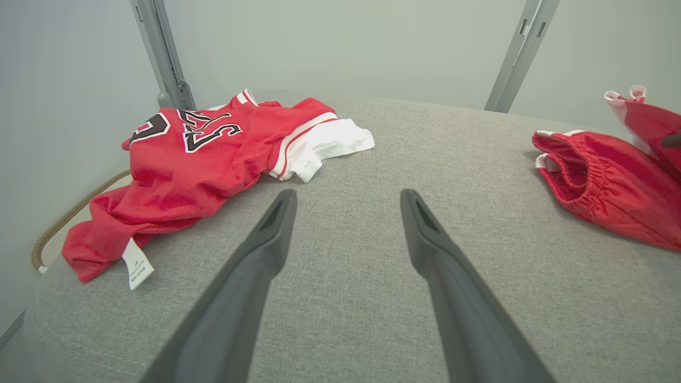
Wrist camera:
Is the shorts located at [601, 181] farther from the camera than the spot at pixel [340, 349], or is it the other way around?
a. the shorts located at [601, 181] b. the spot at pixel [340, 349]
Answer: a. the shorts located at [601, 181]
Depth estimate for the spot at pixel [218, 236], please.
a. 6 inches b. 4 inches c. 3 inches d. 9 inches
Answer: d. 9 inches
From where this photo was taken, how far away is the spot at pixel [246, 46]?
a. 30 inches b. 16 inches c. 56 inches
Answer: a. 30 inches
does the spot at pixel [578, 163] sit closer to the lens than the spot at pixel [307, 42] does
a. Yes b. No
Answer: a. Yes
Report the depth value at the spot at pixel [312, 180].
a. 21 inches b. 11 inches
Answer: b. 11 inches
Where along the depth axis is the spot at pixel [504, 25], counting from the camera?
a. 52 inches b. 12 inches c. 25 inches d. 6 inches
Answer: c. 25 inches
